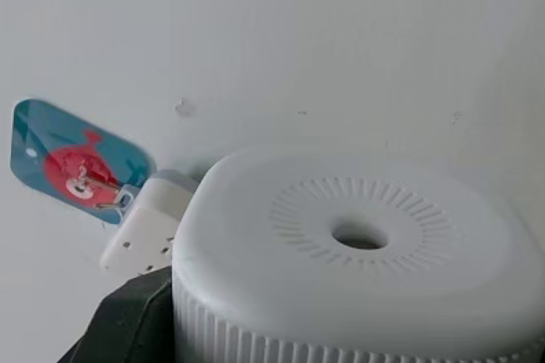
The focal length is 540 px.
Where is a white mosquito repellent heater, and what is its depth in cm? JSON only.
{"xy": [366, 300], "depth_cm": 6.6}
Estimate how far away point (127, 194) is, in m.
0.297
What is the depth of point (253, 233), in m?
0.076
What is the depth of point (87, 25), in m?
0.229
